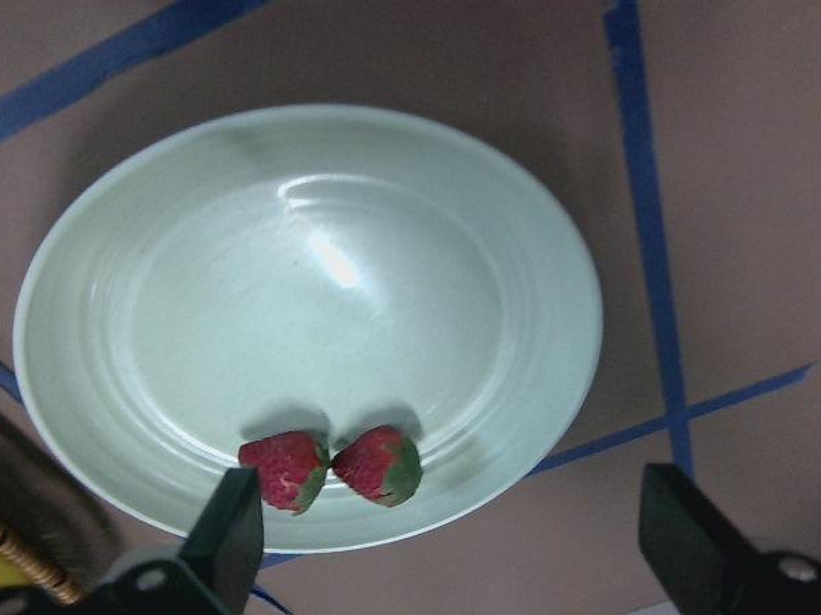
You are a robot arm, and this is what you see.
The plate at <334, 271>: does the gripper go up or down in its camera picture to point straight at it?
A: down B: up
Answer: B: up
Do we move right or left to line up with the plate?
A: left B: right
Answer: A: left
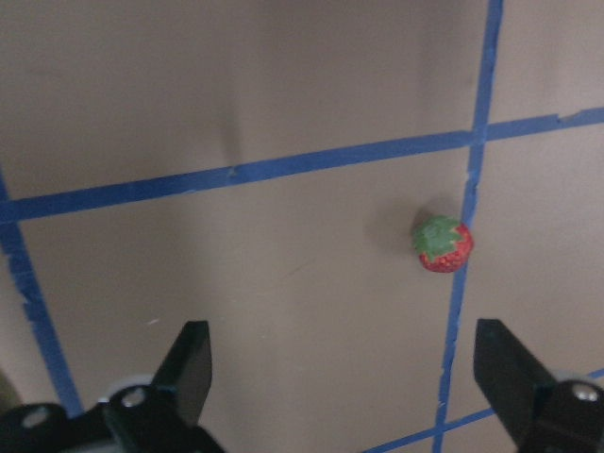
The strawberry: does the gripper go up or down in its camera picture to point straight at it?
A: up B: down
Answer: A: up
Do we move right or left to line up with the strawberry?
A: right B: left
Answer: A: right
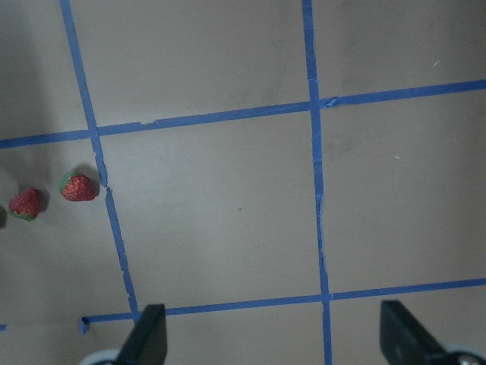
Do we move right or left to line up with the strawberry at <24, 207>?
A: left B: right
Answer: A: left
